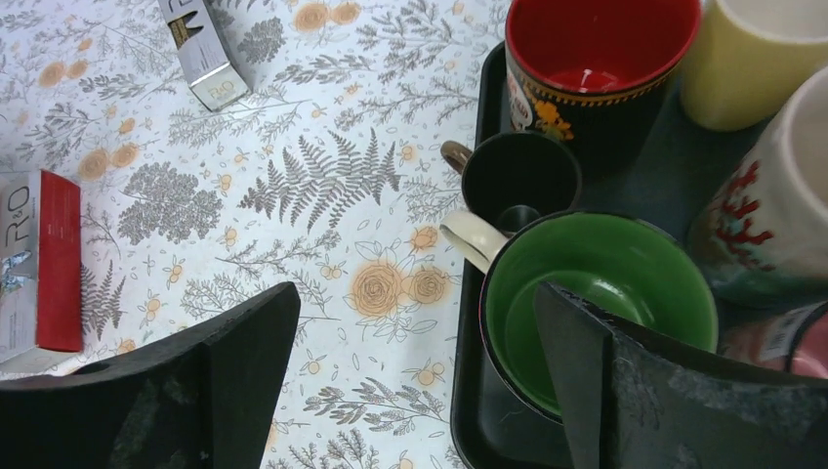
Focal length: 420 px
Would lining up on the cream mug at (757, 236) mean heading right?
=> Yes
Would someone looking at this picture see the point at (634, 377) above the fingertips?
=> No
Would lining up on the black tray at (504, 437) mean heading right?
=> Yes
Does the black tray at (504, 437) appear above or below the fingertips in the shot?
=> Below
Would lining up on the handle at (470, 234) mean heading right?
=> Yes
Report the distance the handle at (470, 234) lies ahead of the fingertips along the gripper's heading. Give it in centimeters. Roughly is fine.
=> 7 centimeters
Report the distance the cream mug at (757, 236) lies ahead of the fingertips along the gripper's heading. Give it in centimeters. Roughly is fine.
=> 5 centimeters
